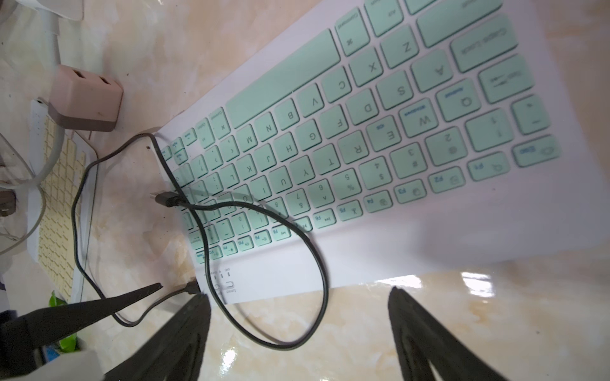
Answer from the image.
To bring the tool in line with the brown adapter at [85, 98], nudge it left.
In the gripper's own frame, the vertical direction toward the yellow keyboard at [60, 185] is down.
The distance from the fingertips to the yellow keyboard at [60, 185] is 37 centimeters.
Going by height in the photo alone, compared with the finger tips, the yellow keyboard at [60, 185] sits higher.
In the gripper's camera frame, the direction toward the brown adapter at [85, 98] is up.
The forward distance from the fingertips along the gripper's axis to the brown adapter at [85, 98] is 13 centimeters.
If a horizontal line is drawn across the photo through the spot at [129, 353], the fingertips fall above it.
